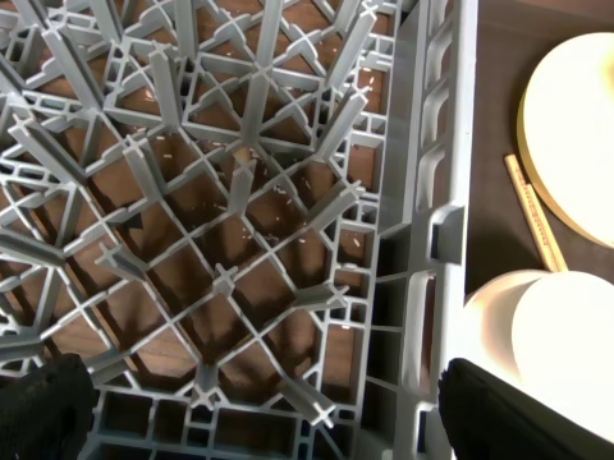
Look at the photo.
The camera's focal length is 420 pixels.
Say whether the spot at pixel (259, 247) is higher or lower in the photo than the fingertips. Higher
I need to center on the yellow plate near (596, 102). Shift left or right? Right
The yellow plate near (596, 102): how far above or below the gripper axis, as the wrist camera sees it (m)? Up by 0.018 m
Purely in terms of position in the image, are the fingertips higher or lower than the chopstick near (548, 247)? Lower
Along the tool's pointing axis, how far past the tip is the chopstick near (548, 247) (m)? Approximately 0.200 m
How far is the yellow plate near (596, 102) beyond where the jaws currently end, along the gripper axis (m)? Approximately 0.281 m
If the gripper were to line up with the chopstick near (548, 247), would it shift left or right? Right
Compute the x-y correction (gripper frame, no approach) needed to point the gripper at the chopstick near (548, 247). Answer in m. Right by 0.210 m, down by 0.074 m
